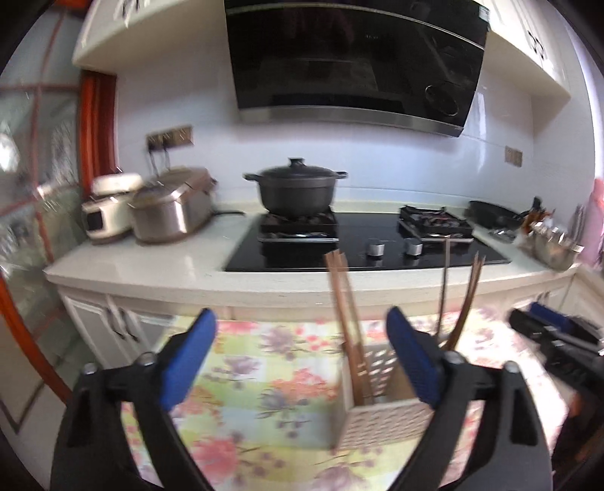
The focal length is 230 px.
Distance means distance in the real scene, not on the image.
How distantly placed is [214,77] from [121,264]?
81.4 centimetres

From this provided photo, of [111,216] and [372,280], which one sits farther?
[111,216]

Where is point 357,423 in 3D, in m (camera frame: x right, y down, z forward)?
(0.055, 0.170, 0.175)

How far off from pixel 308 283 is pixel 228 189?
67.4cm

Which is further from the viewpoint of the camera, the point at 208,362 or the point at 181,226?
the point at 181,226

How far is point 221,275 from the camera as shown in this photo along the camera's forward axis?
18.88 inches

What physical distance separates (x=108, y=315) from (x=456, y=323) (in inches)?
32.65

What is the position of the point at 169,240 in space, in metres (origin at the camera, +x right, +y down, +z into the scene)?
(-0.408, -0.025, 0.642)

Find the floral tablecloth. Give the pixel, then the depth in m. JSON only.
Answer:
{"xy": [256, 377], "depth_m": 0.347}

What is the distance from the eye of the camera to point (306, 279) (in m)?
0.465

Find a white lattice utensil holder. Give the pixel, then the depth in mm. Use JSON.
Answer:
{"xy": [381, 419], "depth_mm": 174}

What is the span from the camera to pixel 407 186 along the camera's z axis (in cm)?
92.8

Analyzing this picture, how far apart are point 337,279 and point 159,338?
0.578m

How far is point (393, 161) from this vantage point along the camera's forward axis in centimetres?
88.8

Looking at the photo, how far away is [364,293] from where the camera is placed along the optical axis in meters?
0.426

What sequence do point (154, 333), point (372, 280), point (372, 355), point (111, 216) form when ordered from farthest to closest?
point (111, 216)
point (154, 333)
point (372, 280)
point (372, 355)

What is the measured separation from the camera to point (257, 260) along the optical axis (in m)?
0.536

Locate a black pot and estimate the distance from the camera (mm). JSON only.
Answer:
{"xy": [296, 188], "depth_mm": 576}

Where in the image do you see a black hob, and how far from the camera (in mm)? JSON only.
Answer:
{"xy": [370, 246], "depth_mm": 527}

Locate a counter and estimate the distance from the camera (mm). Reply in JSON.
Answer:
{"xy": [150, 264], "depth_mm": 529}

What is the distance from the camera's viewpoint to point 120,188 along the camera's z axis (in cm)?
64.3

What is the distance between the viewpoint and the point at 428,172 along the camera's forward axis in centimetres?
89.8
